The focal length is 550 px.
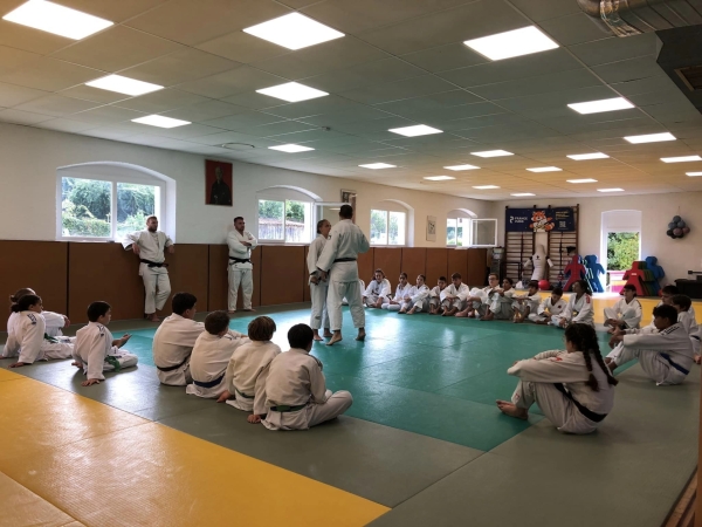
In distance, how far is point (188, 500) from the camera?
2.60 meters

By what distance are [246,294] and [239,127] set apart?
343 centimetres

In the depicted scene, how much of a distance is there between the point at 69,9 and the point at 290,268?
761 cm

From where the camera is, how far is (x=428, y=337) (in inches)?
289

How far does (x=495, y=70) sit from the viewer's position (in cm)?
499

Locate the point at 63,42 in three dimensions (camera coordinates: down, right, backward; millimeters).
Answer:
(-1770, -2305, -4438)

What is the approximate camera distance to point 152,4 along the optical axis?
3.69 m

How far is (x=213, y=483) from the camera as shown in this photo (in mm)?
2785

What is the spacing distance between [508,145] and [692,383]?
4.58 m

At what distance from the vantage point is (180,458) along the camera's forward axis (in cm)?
311

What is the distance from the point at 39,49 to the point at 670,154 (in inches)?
357

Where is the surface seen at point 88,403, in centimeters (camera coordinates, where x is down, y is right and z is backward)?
(105, -197, -414)

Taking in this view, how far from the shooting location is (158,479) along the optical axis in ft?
9.29

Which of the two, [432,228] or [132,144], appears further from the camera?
[432,228]

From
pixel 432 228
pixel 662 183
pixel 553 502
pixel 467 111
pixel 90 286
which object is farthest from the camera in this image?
pixel 432 228

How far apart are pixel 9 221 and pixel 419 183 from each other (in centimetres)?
896

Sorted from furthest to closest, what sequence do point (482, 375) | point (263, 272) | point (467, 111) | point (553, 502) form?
point (263, 272) > point (467, 111) > point (482, 375) > point (553, 502)

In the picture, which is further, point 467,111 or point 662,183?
point 662,183

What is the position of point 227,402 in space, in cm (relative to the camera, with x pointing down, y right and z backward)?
(105, -93, -418)

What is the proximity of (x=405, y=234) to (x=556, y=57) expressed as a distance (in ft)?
35.4

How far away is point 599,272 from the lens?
16.2 metres

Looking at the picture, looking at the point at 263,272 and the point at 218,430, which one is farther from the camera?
the point at 263,272

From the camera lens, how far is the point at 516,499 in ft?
8.72
